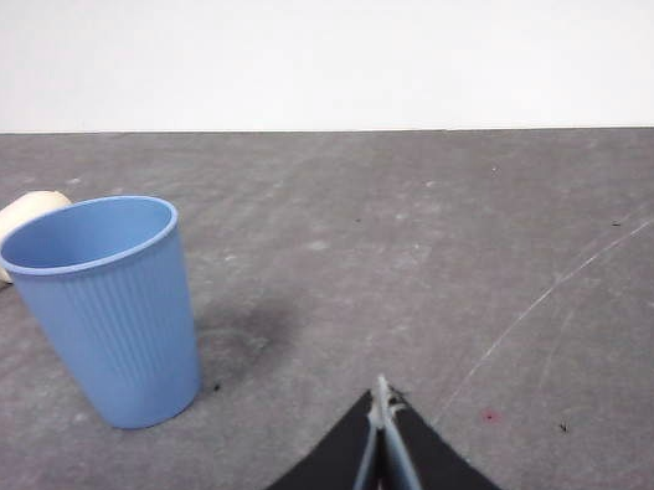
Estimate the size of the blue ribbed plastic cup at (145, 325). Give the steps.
Real size: about 12.2 cm
Endpoints: (68, 207), (193, 398)
Size in the image = sqrt((193 - 68)^2 + (398 - 207)^2) = 228 px
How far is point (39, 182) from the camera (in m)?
0.658
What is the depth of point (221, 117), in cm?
78.2
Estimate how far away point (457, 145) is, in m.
0.676
